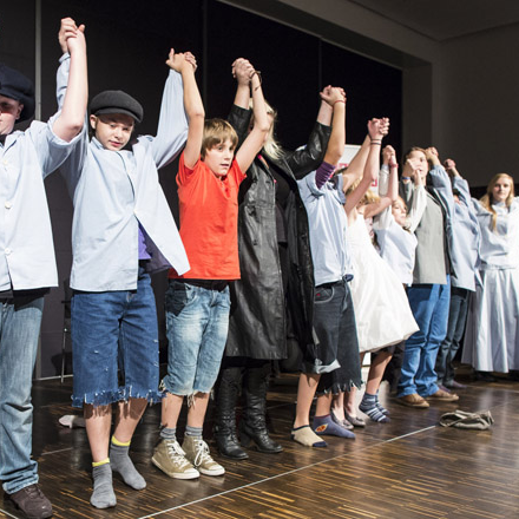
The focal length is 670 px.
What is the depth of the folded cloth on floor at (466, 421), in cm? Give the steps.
Opposite edges: (439, 419), (494, 421)
Real span ≈ 28.9 cm
Apparent span = √((494 − 439)² + (421 − 419)²) = 55 px
Distance from the camera = focal length × real span / apparent span = 670 × 28.9 / 55 = 352.1 cm
